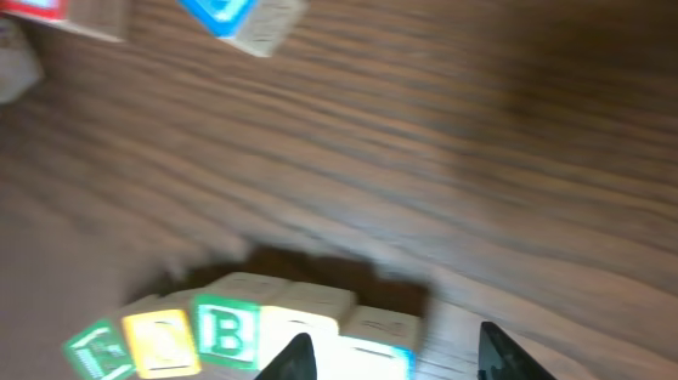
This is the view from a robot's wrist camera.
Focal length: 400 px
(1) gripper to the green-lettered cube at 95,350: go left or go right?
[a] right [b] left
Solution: b
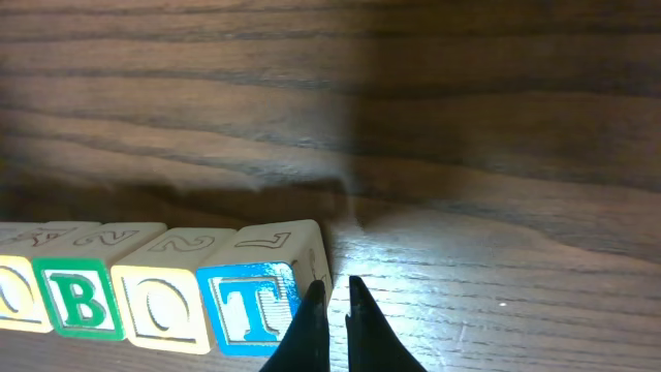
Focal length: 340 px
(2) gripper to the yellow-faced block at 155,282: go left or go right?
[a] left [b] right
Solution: a
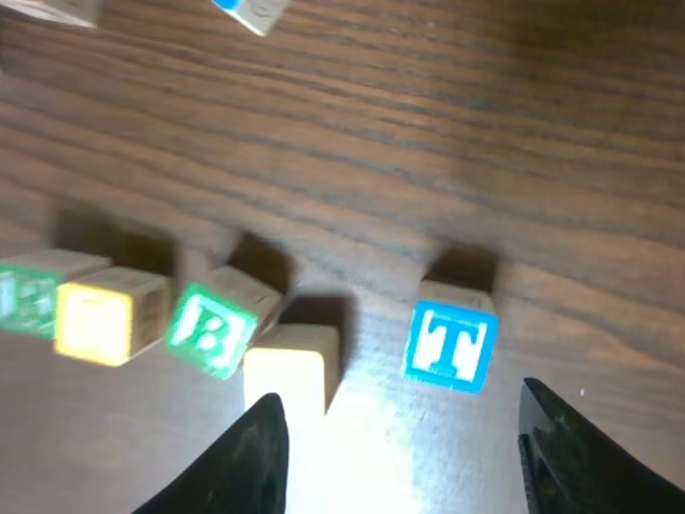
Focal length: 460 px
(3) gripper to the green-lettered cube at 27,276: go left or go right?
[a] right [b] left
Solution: b
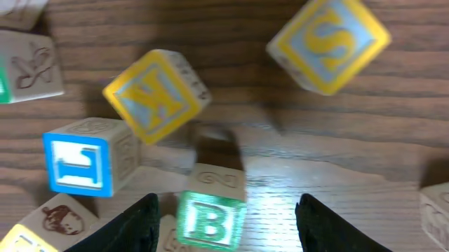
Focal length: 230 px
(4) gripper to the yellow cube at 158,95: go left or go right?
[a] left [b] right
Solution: a
